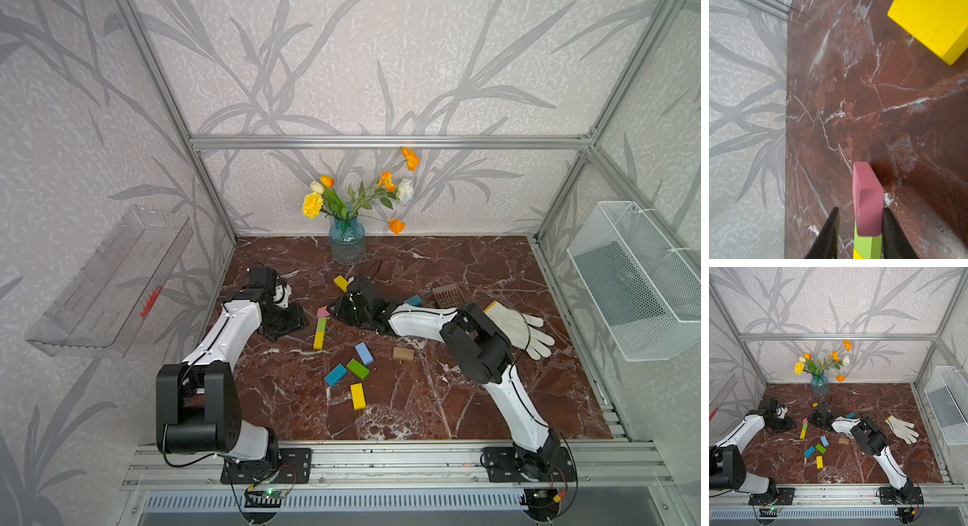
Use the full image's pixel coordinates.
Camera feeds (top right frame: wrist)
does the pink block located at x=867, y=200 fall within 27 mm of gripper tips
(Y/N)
Y
